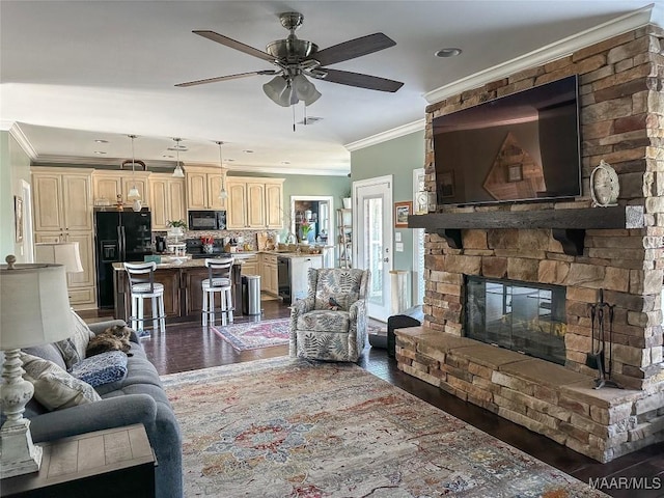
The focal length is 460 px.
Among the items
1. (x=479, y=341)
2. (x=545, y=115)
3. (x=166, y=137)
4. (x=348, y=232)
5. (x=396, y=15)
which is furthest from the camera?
(x=348, y=232)

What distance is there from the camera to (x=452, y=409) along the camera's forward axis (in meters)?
3.68

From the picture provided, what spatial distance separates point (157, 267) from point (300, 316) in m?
2.77

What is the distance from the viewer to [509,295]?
157 inches

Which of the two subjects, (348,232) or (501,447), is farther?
(348,232)

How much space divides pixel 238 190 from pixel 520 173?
681 cm

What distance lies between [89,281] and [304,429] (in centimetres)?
628

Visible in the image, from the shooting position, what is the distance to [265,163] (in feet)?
30.8

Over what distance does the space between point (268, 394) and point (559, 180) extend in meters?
2.91

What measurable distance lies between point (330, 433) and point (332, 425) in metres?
0.12

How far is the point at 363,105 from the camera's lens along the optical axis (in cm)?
482

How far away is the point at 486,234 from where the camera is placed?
4.09 meters

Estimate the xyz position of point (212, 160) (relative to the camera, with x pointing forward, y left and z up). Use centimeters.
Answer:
(881, 231, 171)

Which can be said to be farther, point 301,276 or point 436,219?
point 301,276

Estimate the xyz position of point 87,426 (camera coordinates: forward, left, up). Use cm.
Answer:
(209, 112, -81)

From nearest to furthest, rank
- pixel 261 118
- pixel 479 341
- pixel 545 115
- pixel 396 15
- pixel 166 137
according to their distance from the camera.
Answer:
pixel 396 15 < pixel 545 115 < pixel 479 341 < pixel 261 118 < pixel 166 137

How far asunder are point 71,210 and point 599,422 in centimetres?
818

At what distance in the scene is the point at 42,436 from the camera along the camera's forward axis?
1995 mm

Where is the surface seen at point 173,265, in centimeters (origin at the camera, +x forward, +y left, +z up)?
(667, 231, -23)

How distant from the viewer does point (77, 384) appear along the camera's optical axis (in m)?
2.31

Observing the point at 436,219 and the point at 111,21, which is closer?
the point at 111,21

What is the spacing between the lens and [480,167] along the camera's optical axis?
392 centimetres

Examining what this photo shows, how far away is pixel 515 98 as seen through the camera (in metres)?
3.54
